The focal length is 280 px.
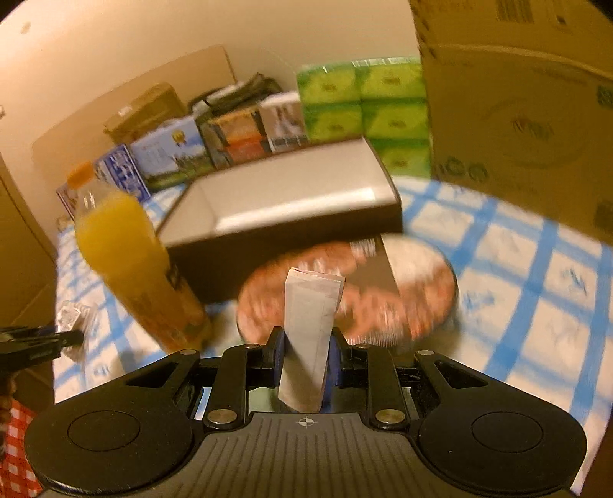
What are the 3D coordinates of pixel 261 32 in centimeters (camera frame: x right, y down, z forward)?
(-24.2, -127.4, 117.6)

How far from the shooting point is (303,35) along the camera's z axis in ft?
3.411

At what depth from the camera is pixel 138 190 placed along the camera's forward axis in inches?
32.63

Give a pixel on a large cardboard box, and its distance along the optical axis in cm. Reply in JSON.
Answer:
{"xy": [517, 95], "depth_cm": 27.8}

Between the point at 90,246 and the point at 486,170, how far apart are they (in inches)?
23.10

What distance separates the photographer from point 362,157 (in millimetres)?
500

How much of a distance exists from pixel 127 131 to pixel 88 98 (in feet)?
1.359

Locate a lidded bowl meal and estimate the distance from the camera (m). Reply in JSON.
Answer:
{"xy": [356, 291], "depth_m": 0.259}

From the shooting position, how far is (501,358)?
0.244 m

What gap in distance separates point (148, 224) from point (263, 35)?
1516 mm

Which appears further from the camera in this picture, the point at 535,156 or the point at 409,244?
the point at 535,156

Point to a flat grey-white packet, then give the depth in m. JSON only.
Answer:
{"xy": [308, 329], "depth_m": 0.123}

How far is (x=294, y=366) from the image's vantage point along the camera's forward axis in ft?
0.429

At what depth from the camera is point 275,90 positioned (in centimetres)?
134.8

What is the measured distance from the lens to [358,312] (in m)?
0.240

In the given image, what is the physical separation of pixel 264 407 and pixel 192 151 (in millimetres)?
813

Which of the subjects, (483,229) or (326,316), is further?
(483,229)

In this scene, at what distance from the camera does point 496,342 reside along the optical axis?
0.259m

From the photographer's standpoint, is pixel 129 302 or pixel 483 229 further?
pixel 483 229

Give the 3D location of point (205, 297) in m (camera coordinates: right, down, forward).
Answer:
(-0.146, 0.046, 0.402)
